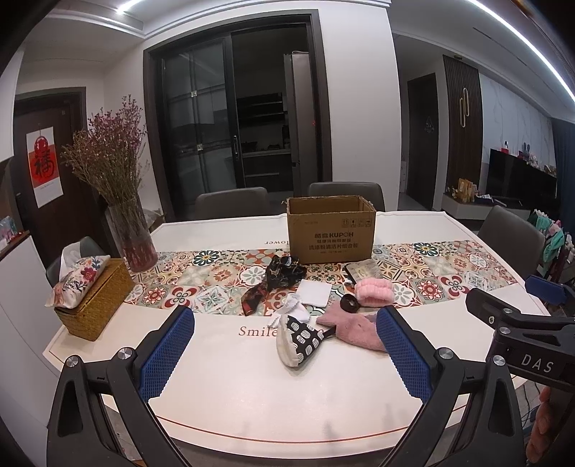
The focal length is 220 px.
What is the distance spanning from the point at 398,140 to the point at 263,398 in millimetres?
1859

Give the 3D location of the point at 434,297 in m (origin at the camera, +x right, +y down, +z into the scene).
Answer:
(0.366, 0.130, 0.442)

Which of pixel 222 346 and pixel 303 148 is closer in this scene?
pixel 222 346

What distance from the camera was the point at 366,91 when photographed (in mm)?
1308

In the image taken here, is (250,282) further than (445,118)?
No

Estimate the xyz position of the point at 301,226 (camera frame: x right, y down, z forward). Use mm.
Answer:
(41, -45, 558)

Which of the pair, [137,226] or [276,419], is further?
[137,226]

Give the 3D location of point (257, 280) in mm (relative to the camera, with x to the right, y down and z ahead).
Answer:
(-73, 95, 572)

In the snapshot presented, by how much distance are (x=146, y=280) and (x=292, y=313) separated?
48.3cm

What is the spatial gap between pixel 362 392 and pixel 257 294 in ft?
1.012

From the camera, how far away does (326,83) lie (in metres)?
1.311

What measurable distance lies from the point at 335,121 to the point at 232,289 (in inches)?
58.05

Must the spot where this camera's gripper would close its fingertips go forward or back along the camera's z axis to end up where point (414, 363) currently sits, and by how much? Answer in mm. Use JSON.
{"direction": "back", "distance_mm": 63}

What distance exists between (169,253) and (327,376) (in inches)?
26.79

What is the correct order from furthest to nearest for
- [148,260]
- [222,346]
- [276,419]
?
1. [148,260]
2. [222,346]
3. [276,419]

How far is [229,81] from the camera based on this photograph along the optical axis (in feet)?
4.593

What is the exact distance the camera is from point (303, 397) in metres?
0.291

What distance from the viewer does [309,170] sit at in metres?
1.868

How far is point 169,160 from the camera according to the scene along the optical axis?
69.50 inches

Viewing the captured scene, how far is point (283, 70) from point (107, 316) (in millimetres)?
3904

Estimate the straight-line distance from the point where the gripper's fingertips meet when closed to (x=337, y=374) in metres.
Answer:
0.282

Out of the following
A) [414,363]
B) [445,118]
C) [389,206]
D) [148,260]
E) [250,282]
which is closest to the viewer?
[414,363]

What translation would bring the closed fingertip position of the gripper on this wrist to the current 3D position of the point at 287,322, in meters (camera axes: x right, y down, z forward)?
(0.004, 0.104, 0.246)

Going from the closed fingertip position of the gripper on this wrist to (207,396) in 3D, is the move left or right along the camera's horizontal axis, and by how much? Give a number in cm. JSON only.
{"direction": "left", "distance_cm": 13.0}

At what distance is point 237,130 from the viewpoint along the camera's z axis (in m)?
1.616

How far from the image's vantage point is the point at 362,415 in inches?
9.73

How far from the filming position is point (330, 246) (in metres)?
0.584
